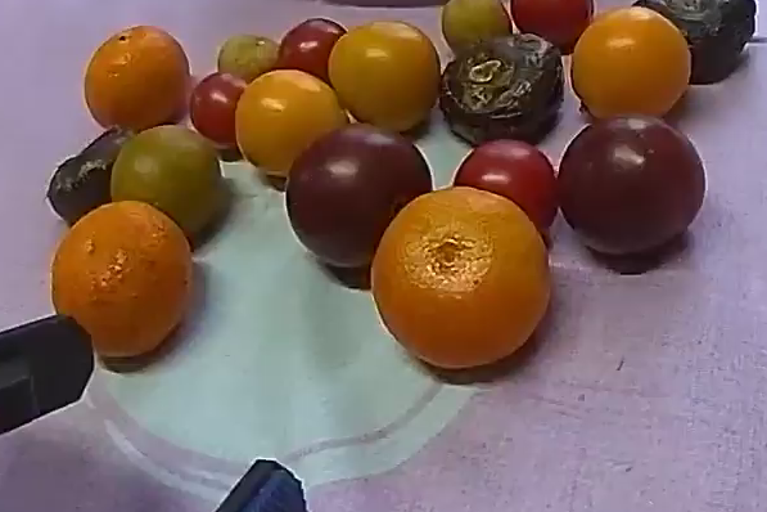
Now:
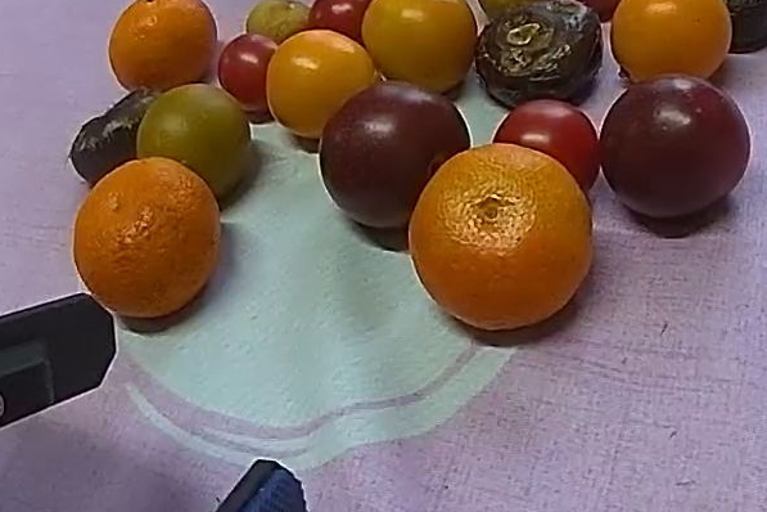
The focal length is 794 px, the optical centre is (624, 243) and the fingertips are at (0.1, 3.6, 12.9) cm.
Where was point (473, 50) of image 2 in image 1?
[436, 89]
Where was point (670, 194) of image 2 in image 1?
[626, 232]
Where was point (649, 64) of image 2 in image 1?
[607, 101]
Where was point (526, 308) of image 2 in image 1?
[484, 348]
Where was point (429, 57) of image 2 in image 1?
[393, 96]
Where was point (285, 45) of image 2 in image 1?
[254, 85]
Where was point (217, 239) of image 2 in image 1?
[190, 280]
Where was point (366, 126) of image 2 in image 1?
[331, 169]
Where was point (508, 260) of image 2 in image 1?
[466, 303]
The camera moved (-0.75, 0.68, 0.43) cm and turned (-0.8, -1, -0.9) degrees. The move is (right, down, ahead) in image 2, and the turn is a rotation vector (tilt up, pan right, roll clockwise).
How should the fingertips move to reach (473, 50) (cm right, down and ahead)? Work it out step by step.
Match in image 1: (436, 89)
Lens distortion: small
Corrected for the turn = (436, 89) rotated by (0.8, 1, 0.9) degrees = (453, 75)
Parallax in y = 75 - 50 = 25 px
Pixels from centre = 75 - 243 = -168 px
Depth = (focal length * move down - pixels from centre * move ahead) / parallax = (794 * 0.68 - (-168) * 0.43) / 25 = (539.92 - (-72.24)) / 25 = 612.16 / 25 = 24.5 cm
Right of the camera ≈ -4.8 cm
Down from the camera ≈ -6.1 cm
Offset = (right, down, depth) - fingertips = (-4.8, -6.1, 24.5) - (0.1, 3.6, 12.9) = (-4.9, -9.7, 11.6) cm
Between the fingers? no
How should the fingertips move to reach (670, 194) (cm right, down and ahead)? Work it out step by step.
Match in image 1: (626, 232)
Lens distortion: small
Corrected for the turn = (626, 232) rotated by (0.8, 1, 0.9) degrees = (640, 221)
Parallax in x = 640 - 670 = -30 px
Pixels from centre = 640 - 624 = 16 px
Depth = (focal length * move right - pixels from centre * move ahead) / parallax = (794 * (-0.75) - 16 * 0.43) / (-30) = (-595.5 - 6.88) / (-30) = -602.38 / (-30) = 20.1 cm
Right of the camera = (x - centre x) * depth / focal length = (670 - 624) * 20.1 / 794 = 1.2 cm
Down from the camera = (y - centre y) * depth / focal length = (194 - 243) * 20.1 / 794 = -1.2 cm
Offset = (right, down, depth) - fingertips = (1.2, -1.2, 20.1) - (0.1, 3.6, 12.9) = (1.1, -4.8, 7.2) cm
Between the fingers? no
